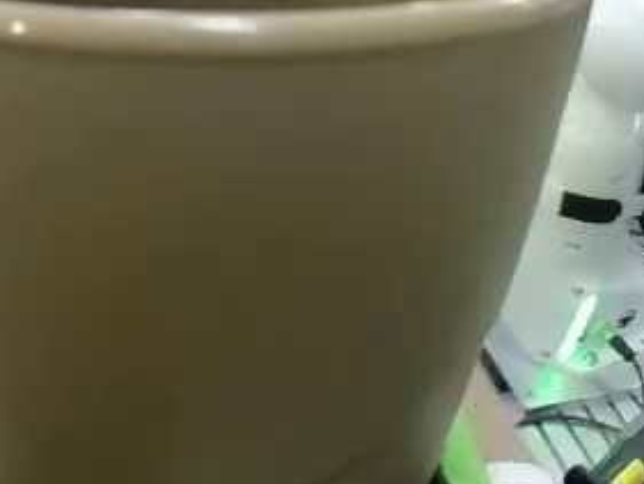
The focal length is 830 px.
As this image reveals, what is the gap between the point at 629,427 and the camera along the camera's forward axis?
700 millimetres

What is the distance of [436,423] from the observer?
0.285 ft

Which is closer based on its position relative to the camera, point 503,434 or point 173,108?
point 173,108

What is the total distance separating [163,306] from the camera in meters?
0.06

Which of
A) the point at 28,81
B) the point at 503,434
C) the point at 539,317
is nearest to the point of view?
the point at 28,81

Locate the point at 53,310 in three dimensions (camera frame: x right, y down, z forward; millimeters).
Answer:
(-20, 6, 62)

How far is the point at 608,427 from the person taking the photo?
0.75 m

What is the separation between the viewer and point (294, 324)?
0.06m

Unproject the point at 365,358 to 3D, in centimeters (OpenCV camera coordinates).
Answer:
(0.4, 1.0, 7.0)

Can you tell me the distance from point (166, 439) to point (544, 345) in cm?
76.7

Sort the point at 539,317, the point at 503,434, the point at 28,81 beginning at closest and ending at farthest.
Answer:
the point at 28,81, the point at 503,434, the point at 539,317

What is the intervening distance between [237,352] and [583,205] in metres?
0.71

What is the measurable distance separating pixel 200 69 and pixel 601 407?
0.79m

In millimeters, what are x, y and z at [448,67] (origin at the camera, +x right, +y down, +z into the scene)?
(8, -11, 54)

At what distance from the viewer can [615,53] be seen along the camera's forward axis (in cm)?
60.4

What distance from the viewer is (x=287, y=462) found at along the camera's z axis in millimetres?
76

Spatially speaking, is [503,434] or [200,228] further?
[503,434]

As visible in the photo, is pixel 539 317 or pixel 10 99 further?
pixel 539 317

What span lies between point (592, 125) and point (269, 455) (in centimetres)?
69.1

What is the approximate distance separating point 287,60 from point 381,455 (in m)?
0.05

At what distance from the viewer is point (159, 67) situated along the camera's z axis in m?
0.05

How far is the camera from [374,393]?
0.243ft
